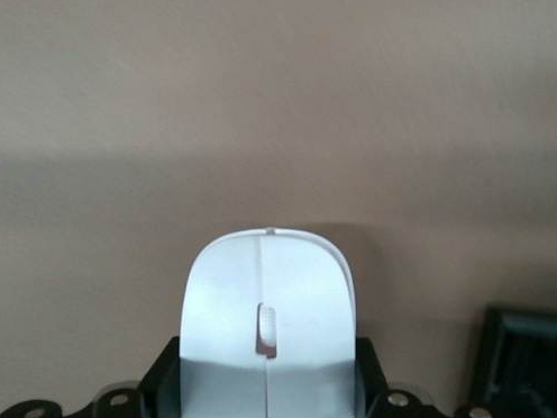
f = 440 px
Judging by eye, pixel (60, 236) is 0.18 m from the camera.
As the crow flies, the white mouse at (270, 294) to pixel (237, 29) is 0.10 m.
From the camera, pixel (237, 29) is more distant than the white mouse at (270, 294) by 0.03 m.
Between pixel (243, 1) and pixel (15, 339), the one lying at greater depth is pixel (15, 339).
The camera sees pixel (475, 127) at a depth of 0.16 m.
From the lens, pixel (96, 318) is about 0.19 m away.
The segment joining pixel (475, 127) and pixel (60, 236) has a length of 0.17 m.
